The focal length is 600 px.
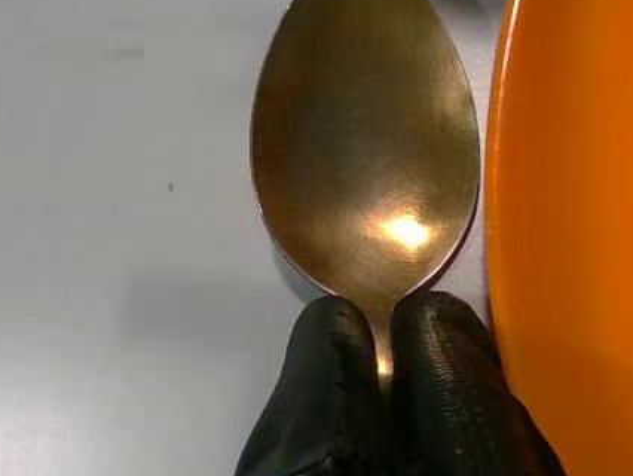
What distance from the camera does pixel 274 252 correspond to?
111 mm

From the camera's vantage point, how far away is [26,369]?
0.10m

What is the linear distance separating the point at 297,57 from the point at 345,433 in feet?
0.23

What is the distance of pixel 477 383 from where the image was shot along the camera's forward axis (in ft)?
0.22

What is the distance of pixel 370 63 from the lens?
11.1cm

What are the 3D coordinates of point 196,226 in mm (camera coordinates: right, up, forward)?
(-21, 2, 109)

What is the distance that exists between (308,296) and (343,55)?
0.04 metres

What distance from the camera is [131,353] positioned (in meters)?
0.10

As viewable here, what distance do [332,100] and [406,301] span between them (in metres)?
0.04

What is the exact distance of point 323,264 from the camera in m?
0.10

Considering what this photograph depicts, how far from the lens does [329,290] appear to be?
0.324 feet

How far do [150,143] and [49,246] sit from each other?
26 mm

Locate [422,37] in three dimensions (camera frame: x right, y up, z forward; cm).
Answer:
(1.9, 3.6, 11.0)

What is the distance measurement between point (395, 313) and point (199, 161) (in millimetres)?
49

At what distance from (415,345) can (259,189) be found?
4.1 cm

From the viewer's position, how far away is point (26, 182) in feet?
0.38

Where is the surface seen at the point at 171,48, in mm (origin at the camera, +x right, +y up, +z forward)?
(-29, 38, 124)

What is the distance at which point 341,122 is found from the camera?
0.356 ft
